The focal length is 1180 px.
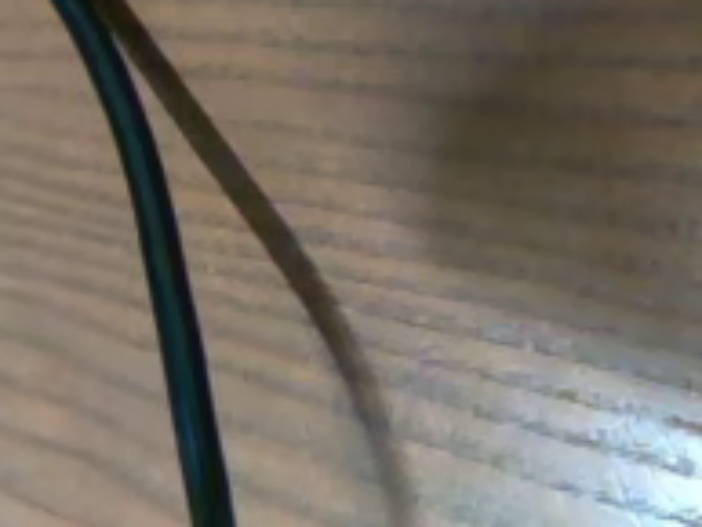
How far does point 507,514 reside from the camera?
0.131 meters

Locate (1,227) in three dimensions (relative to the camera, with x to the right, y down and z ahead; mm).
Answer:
(-49, -5, 179)

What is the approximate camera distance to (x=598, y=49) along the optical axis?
0.359 ft

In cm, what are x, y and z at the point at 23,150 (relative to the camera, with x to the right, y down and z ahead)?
(-4.4, -1.6, 17.2)

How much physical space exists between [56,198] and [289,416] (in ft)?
0.154

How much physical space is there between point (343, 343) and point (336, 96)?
0.096ft

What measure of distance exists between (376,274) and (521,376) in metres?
0.021

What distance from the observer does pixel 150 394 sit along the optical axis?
0.549 feet

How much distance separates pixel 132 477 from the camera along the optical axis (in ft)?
0.574

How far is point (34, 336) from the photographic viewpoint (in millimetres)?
182

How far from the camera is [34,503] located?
0.193m

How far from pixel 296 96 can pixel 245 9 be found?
0.012m

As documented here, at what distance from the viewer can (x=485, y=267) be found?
0.125m

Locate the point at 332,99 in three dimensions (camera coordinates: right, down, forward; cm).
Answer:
(-0.2, -1.8, 13.3)

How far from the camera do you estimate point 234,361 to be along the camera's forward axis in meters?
0.154

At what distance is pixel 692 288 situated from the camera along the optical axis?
4.31 inches

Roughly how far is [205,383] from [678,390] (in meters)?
0.066

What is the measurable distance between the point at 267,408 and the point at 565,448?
0.143 ft
